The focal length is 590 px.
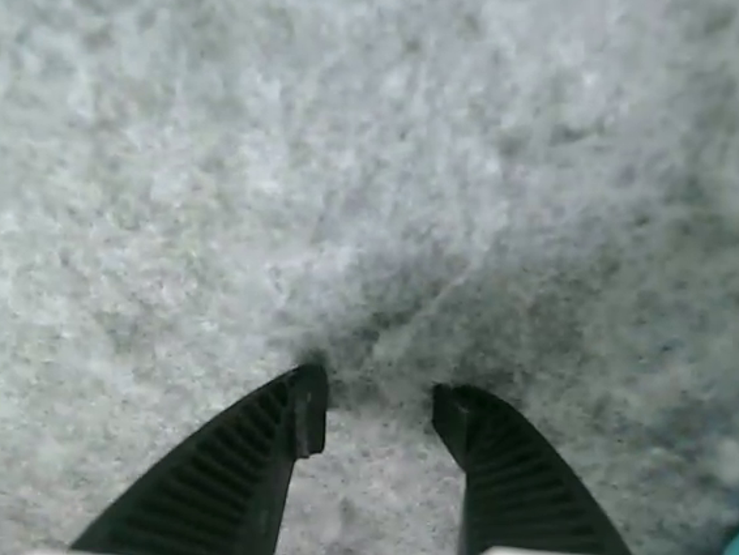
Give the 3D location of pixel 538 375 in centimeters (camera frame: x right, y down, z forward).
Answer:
(2.8, 1.6, 9.8)

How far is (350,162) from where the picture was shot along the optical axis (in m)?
0.081

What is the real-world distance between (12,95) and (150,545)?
64 millimetres

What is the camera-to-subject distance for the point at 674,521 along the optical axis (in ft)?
0.375

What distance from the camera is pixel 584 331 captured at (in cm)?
9.2

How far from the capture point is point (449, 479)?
114 millimetres

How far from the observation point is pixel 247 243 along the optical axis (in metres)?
0.090

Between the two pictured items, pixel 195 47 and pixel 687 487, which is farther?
pixel 687 487

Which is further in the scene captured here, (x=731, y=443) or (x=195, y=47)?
(x=731, y=443)

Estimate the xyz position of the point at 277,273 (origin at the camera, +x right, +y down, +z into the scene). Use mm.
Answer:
(-14, -1, 93)

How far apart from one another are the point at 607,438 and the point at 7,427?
11.7cm

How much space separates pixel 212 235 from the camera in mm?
90

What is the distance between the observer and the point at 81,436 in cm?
11.8

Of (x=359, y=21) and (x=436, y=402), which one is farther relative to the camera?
(x=436, y=402)

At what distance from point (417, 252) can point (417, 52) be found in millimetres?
28

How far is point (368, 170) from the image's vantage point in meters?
0.082

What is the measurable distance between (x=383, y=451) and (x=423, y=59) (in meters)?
0.071

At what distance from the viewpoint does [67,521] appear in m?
0.135

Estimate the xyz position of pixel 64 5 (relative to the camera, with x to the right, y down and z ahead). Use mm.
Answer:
(-38, -34, 74)
